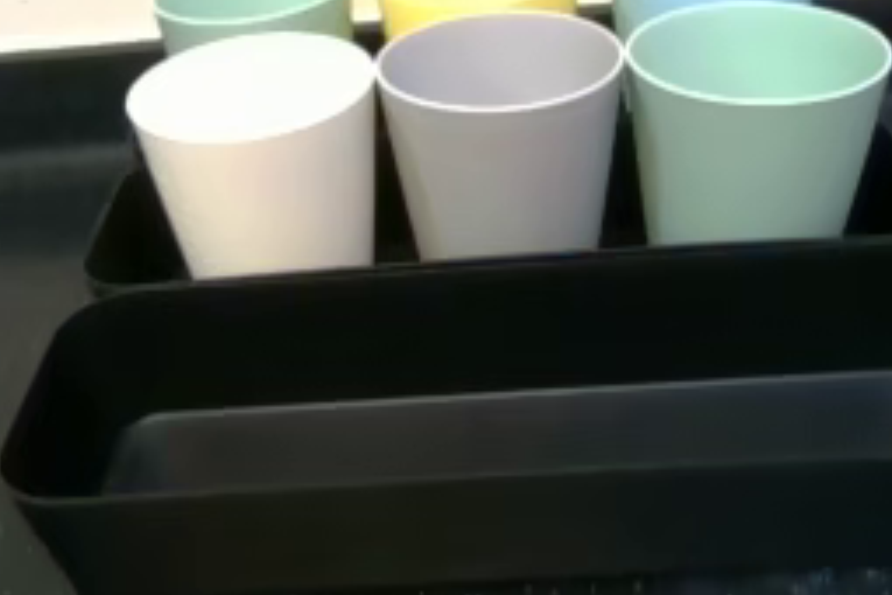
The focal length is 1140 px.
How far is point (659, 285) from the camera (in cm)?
31.8
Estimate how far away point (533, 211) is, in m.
0.33
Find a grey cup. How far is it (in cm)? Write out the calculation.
Pixel: (512, 145)
Edges: (393, 141), (613, 125)
Size in the image = √((613 − 393)² + (141 − 125)²) = 221 px
Physical size ≈ 6.3 cm
Depth = focal length × physical size / size in the image = 1140 × 6.3 / 221 = 32.5 cm
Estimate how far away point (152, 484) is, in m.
0.32
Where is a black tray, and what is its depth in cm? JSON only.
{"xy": [708, 407], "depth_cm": 32.8}
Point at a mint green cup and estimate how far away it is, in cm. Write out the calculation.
Pixel: (732, 113)
Edges: (634, 125), (875, 115)
Size in the image = √((875 − 634)² + (125 − 115)²) = 241 px
Physical size ≈ 6.5 cm
Depth = focal length × physical size / size in the image = 1140 × 6.5 / 241 = 30.7 cm
